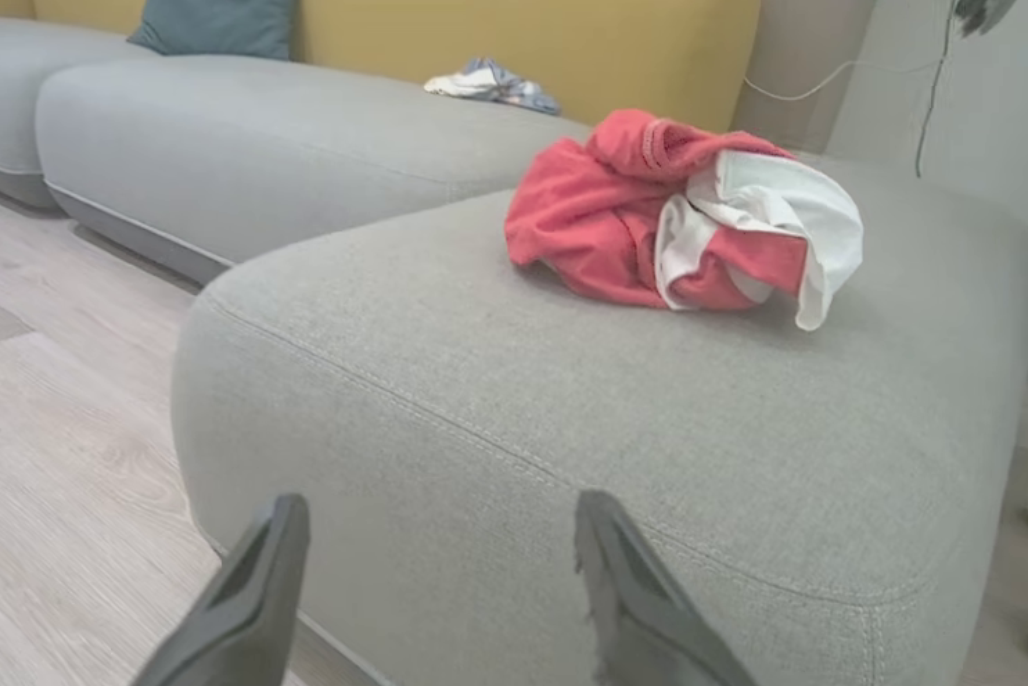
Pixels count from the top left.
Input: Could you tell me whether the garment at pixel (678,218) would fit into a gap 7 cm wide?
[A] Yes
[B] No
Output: B
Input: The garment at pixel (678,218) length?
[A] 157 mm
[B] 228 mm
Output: B
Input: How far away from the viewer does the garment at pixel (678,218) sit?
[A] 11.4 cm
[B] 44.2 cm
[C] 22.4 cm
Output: B
